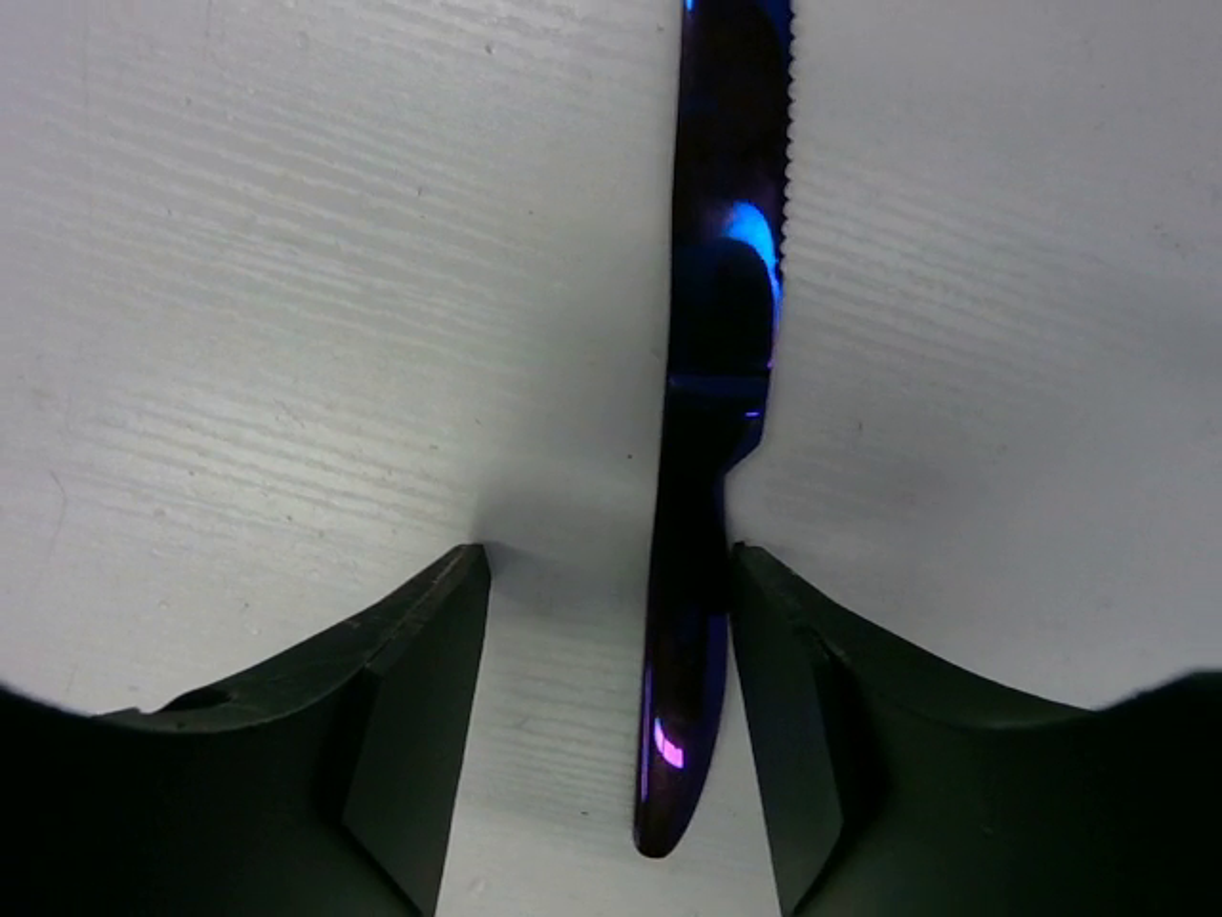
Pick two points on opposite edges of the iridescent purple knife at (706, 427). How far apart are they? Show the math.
Actual size ≈ 1.8 cm
Endpoints: (663, 425), (761, 431)
Apparent size = sqrt((761 - 663)^2 + (431 - 425)^2) = 98 px
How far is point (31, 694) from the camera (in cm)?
16.4
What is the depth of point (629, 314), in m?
0.134
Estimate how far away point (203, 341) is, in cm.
13.6
